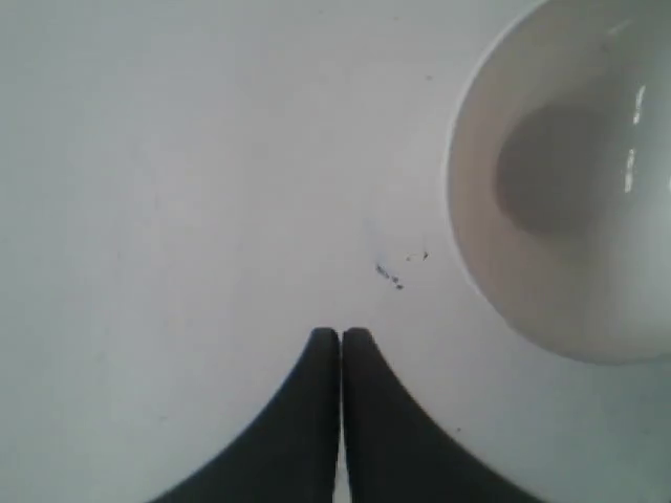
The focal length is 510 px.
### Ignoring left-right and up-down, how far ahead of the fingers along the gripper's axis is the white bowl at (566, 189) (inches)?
4.1

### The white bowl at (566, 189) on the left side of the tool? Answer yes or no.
No.

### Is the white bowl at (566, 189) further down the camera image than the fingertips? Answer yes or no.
No.

